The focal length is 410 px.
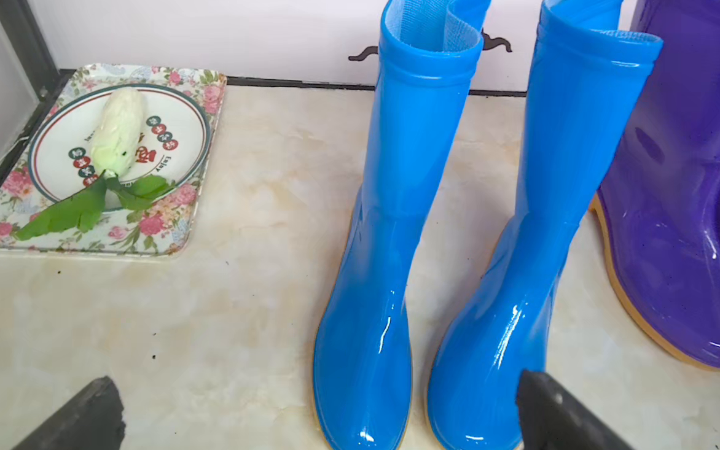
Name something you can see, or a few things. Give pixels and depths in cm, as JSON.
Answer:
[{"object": "round plate", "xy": [49, 148], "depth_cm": 43.1}, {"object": "pale vegetable", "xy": [116, 130], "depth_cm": 42.7}]

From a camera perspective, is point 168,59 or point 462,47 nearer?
point 462,47

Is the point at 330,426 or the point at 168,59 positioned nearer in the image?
the point at 330,426

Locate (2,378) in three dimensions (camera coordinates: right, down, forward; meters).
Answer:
(-0.299, 0.120, 0.325)

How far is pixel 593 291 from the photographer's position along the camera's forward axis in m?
0.471

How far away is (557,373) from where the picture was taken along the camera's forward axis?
16.27 inches

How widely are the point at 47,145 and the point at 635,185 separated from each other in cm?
65.6

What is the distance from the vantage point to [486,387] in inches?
13.50

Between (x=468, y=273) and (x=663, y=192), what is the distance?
19.9 centimetres

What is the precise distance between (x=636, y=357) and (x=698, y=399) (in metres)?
0.050

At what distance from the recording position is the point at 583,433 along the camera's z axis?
88 millimetres

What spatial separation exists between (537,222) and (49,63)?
67.2cm

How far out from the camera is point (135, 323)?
36.9cm

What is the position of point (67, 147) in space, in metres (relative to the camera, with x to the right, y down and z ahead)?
(-0.342, -0.085, 0.436)

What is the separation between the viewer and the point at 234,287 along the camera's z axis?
0.405 metres

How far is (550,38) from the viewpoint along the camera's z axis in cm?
25.5

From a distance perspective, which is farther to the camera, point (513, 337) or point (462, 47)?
point (513, 337)

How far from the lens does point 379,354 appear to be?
33.2 centimetres
